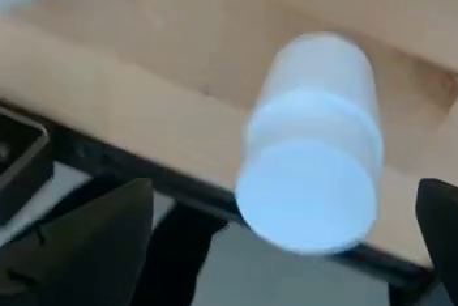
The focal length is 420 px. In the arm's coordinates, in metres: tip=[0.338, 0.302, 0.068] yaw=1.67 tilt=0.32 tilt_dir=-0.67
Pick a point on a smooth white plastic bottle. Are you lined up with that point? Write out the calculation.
Smooth white plastic bottle: at (308, 181)
Going straight down, the gripper lands at: (282, 194)
Gap right in the image: about 0.005 m
Gap up in the image: about 0.004 m
Image right, in the arm's axes = (cos(yaw), sin(yaw)) = (cos(1.67), sin(1.67)) = (-0.099, 0.995)
Image up, in the arm's axes = (-sin(yaw), cos(yaw)) = (-0.995, -0.099)
Move = gap right * image right + gap up * image up = 0.005 * (-0.099, 0.995) + 0.004 * (-0.995, -0.099) = (-0.004, 0.005) m
New position = tip + move = (0.338, 0.302) + (-0.004, 0.005) = (0.334, 0.307) m
Length of the move = sqrt((-0.004)^2 + 0.005^2) = 0.006 m
Lined up (within 0.02 m)? 0.006 < 0.02, so yes
